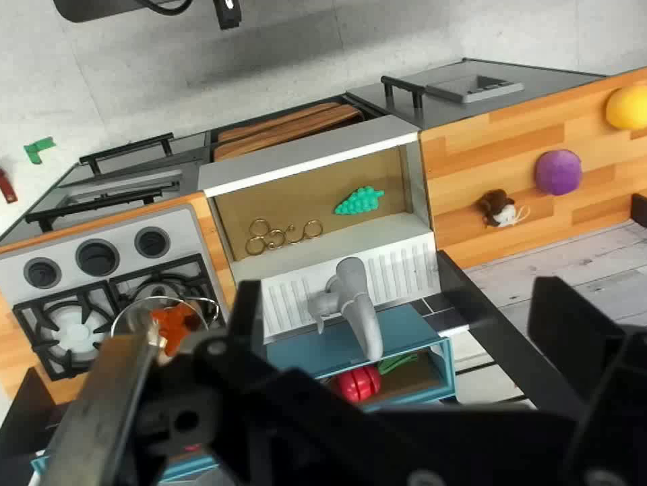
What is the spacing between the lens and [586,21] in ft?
4.292

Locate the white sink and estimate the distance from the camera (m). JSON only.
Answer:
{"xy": [309, 158], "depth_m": 0.779}

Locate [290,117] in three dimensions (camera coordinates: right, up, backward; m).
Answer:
(-0.079, 0.294, -1.154)

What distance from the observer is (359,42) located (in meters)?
1.239

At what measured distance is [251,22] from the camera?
3.841 ft

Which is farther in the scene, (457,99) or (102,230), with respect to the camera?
(457,99)

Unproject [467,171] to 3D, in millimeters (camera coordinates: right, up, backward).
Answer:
(218, 109, -759)

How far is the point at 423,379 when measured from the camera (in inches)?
30.80

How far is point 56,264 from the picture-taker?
2.241ft

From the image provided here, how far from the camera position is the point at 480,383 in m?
1.313

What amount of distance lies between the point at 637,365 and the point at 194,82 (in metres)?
1.232

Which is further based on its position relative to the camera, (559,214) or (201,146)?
(201,146)

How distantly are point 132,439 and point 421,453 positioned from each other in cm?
5.2

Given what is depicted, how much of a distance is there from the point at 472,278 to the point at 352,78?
0.693 meters

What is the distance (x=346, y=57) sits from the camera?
124.7cm

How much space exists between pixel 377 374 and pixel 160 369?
2.243ft

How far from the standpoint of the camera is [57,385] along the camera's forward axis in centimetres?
79.0

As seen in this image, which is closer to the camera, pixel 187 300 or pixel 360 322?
pixel 360 322
